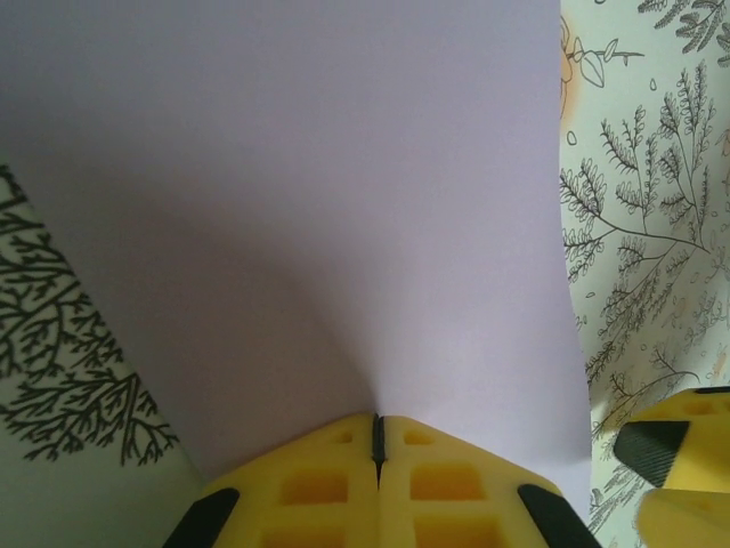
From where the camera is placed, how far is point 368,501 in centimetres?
6.1

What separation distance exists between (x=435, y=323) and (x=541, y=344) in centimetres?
4.6

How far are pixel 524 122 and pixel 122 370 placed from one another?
8.9 centimetres

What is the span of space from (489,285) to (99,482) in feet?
0.274

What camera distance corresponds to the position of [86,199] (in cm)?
5.4

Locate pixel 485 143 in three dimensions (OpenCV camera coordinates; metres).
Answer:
(0.024, -0.027, 0.090)

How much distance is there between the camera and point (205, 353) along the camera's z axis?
0.068m

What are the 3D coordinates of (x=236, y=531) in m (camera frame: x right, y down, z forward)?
(-0.017, 0.032, 0.055)

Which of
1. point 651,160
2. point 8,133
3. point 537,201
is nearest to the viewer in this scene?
point 8,133

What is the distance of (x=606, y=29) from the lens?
10.2 centimetres

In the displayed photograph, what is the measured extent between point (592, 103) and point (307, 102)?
0.077 meters

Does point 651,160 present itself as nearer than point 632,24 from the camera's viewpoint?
No

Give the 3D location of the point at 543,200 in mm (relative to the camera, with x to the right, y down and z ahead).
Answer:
(42, -18, 107)

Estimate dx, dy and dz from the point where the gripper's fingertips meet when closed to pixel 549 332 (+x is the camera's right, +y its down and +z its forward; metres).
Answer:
(0.050, -0.018, 0.033)

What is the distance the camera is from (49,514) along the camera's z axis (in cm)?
6.2

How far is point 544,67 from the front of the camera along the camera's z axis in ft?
0.309

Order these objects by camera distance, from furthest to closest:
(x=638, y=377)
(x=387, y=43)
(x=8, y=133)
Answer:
1. (x=638, y=377)
2. (x=387, y=43)
3. (x=8, y=133)

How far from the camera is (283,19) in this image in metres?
0.061

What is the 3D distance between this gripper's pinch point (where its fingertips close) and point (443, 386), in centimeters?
2.1

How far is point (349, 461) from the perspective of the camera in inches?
2.81

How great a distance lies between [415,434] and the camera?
80mm

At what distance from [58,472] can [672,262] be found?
0.620 ft

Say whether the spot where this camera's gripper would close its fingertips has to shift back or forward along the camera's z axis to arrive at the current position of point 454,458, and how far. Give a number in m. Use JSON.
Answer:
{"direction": "back", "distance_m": 0.022}

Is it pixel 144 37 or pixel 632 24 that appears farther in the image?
pixel 632 24

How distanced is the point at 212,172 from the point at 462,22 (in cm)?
5.2

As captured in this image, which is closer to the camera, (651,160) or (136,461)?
(136,461)

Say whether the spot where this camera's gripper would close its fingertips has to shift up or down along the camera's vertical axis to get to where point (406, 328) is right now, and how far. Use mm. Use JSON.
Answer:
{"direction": "up", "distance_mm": 23}
